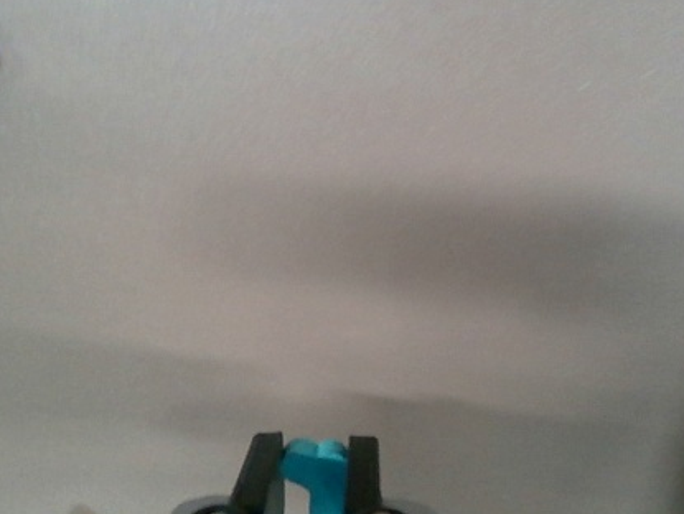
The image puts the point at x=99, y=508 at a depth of 9.0in.
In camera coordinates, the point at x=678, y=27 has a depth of 7.0in.
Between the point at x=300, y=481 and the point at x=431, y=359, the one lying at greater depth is the point at x=431, y=359.
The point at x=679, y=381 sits 8.0in from the camera.
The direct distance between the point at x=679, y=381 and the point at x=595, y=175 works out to 2.9in.
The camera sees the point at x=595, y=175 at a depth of 7.4in.
